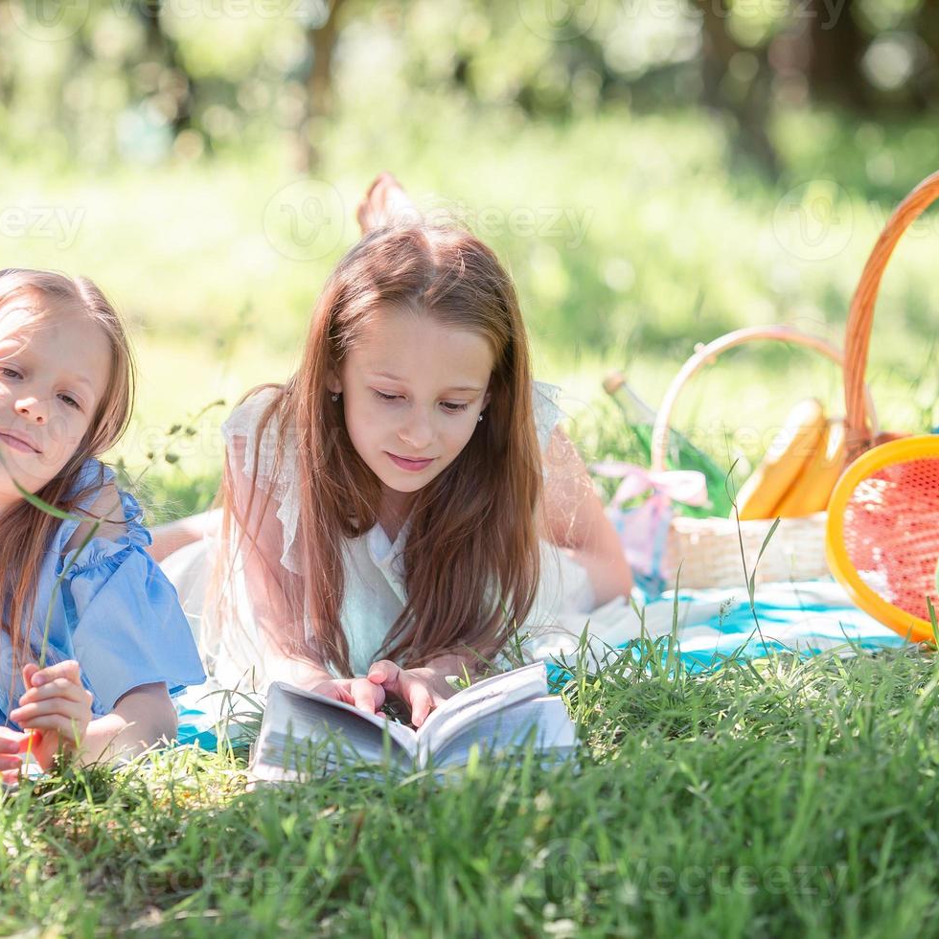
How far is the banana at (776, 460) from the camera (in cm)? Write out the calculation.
Edges: (818, 400), (738, 520)
True size ≈ 37.7 cm
Apparent size = √((818 − 738)² + (520 − 400)²) = 144 px
Focal length ≈ 1340 px
Depth = focal length × true size / apparent size = 1340 × 37.7 / 144 = 350.8 cm
